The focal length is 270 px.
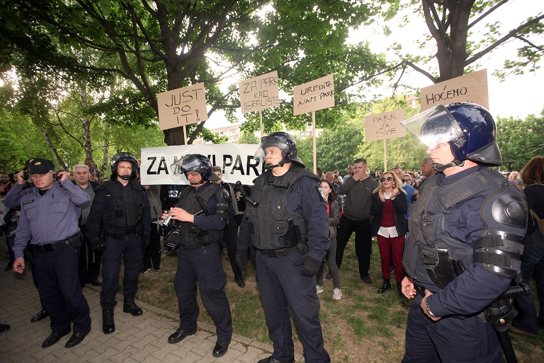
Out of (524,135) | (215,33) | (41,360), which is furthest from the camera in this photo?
(524,135)

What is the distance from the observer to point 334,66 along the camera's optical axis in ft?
31.0

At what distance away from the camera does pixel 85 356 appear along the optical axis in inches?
130

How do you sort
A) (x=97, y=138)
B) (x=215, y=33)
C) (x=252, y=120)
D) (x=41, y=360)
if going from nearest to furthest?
(x=41, y=360)
(x=215, y=33)
(x=252, y=120)
(x=97, y=138)

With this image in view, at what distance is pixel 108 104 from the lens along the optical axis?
9.92m

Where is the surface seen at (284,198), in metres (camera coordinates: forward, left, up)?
(2.76, -0.13, -0.17)

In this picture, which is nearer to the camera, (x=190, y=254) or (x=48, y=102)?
(x=190, y=254)

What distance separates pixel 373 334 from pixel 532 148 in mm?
37350

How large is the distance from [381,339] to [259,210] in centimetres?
241

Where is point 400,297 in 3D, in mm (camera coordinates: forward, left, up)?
(4602, -2193, -1977)

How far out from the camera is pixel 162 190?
589cm

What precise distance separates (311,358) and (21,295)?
225 inches

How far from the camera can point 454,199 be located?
1.73 meters

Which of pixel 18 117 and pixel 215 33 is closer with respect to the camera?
pixel 215 33

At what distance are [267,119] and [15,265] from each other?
9087 millimetres

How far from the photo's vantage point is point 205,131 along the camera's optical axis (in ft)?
40.7

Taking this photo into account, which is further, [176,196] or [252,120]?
[252,120]

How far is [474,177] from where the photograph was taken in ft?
5.66

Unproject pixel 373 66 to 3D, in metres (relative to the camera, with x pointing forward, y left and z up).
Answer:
(8.73, -3.27, 3.71)

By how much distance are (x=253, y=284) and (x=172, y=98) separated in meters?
4.15

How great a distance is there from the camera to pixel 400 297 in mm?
4617

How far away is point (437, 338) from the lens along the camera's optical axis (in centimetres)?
192

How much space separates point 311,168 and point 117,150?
3060 cm
